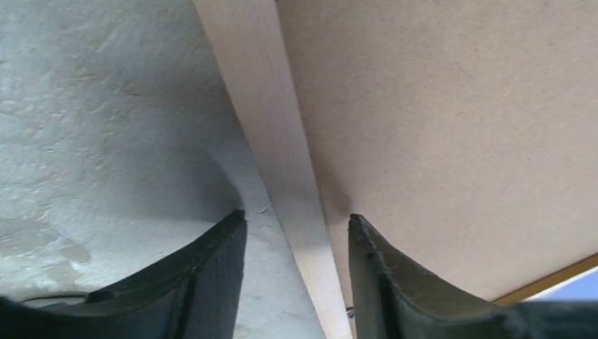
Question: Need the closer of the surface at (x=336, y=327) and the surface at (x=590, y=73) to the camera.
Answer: the surface at (x=590, y=73)

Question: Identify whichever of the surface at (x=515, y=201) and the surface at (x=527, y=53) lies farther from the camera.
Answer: the surface at (x=515, y=201)

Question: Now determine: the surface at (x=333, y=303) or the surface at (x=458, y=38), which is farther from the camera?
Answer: the surface at (x=333, y=303)

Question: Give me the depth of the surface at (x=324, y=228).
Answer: 15.1cm

